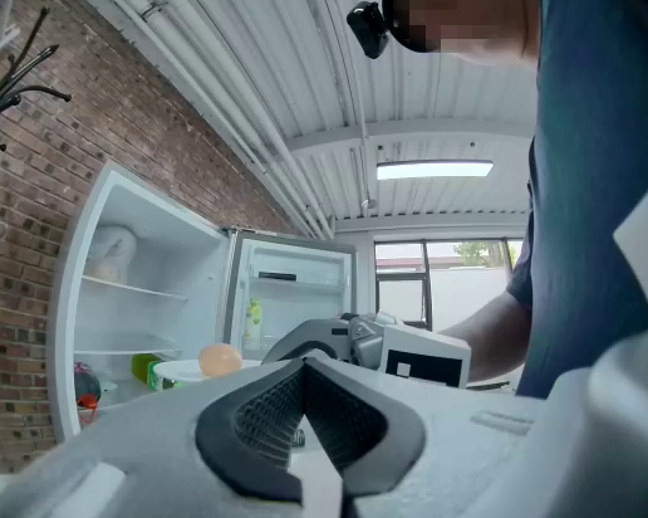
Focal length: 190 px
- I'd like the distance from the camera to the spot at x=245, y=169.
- Roughly 1.72 metres.
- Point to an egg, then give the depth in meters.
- x=219, y=358, 0.18 metres
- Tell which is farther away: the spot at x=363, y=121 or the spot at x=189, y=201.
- The spot at x=363, y=121, I'd say.
